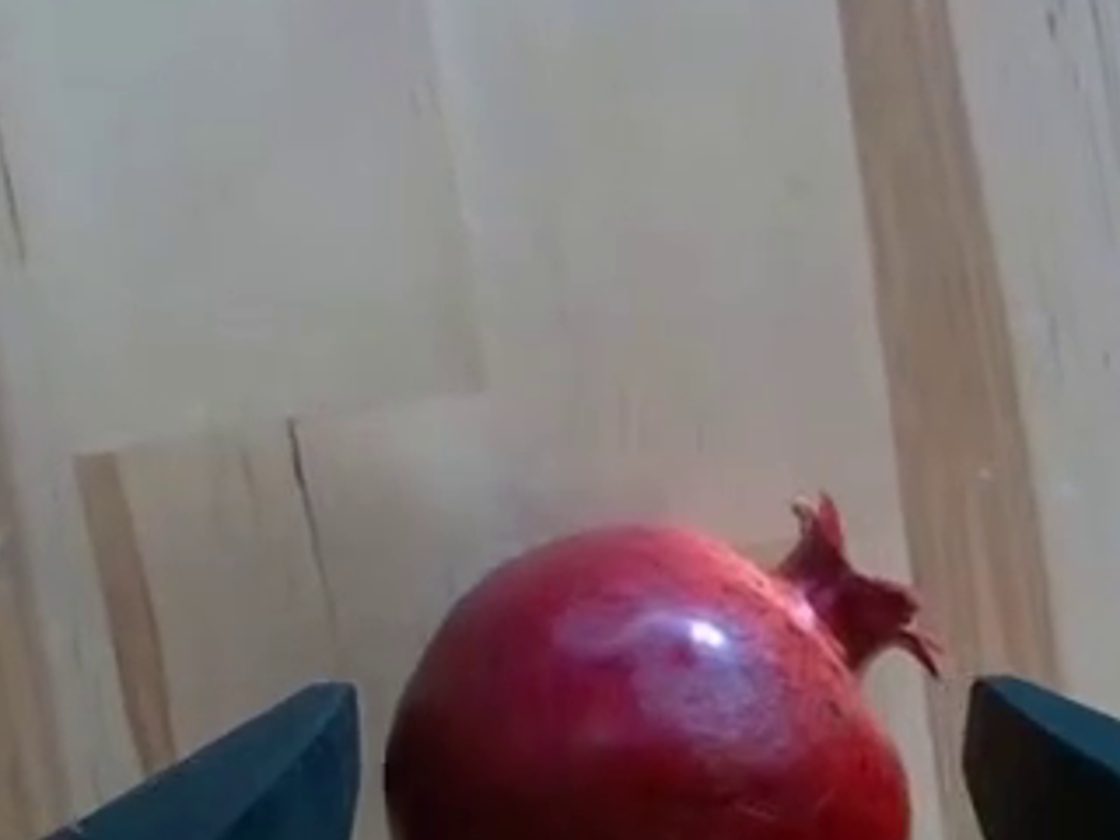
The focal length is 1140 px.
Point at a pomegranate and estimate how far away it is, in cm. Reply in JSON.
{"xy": [652, 782], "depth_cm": 9.6}
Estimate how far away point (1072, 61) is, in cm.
12.5
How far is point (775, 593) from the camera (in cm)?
11.1
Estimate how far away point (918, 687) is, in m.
0.133
